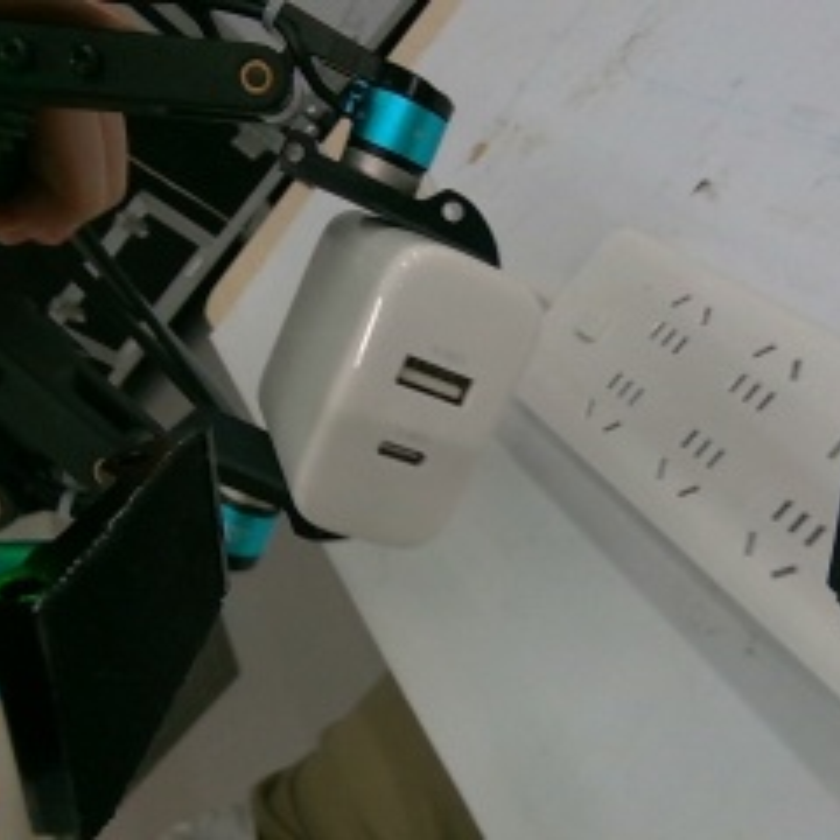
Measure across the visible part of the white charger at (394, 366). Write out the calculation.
Real size ≈ 4.7 cm
Edges: (328, 526), (446, 245)
Size in the image = √((446 − 328)² + (526 − 245)²) = 305 px
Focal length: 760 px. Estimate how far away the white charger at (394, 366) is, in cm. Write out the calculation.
Depth = focal length × real size ÷ size in the image = 760 × 4.7 ÷ 305 = 11.7 cm
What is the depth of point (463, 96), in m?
0.499
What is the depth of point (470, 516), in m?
0.353
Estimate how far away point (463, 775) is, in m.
0.301
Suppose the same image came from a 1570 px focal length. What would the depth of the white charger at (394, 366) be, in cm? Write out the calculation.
Depth = focal length × real size ÷ size in the image = 1570 × 4.7 ÷ 305 = 24.2 cm
